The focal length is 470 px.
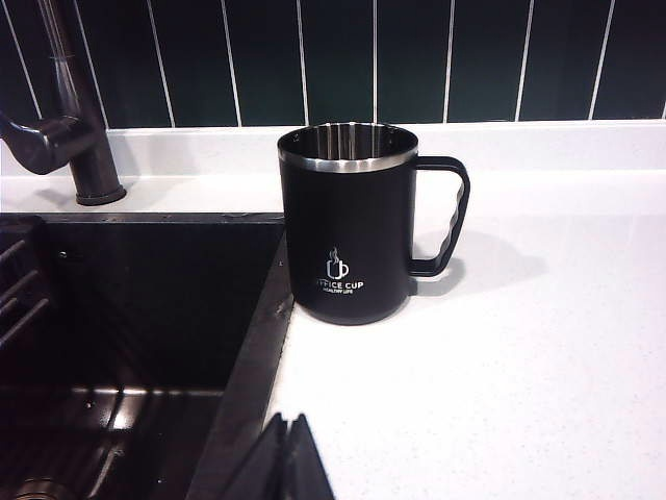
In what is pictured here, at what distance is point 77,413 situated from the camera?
20.16 inches

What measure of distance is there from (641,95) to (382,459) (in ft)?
1.610

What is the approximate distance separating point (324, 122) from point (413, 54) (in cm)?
11.9

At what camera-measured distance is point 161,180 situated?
553mm

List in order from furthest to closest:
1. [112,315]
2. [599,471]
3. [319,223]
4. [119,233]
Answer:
[112,315] → [119,233] → [319,223] → [599,471]

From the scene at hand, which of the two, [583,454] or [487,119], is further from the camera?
[487,119]

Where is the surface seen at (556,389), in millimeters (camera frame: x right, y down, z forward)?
(115, 74, 252)

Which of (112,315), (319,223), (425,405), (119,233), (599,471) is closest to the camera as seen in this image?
(599,471)

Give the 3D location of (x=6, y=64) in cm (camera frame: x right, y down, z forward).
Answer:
(-36.9, -20.4, 52.3)

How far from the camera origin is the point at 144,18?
49.5cm

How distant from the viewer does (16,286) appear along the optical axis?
1.401 feet

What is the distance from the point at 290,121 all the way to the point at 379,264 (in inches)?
12.03

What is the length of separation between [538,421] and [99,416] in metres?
0.457

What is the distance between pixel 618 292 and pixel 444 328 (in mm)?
130

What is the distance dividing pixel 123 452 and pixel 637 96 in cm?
64.3

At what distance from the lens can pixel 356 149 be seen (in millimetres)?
326

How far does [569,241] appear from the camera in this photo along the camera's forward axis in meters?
0.396

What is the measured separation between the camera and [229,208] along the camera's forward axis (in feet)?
1.562

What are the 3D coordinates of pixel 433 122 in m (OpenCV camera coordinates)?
(0.106, -0.141, 0.530)

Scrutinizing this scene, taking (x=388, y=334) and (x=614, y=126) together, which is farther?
(x=614, y=126)

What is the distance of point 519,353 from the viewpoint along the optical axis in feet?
0.909

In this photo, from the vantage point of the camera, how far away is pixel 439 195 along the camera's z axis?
49.6 cm

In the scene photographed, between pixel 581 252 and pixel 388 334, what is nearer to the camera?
pixel 388 334
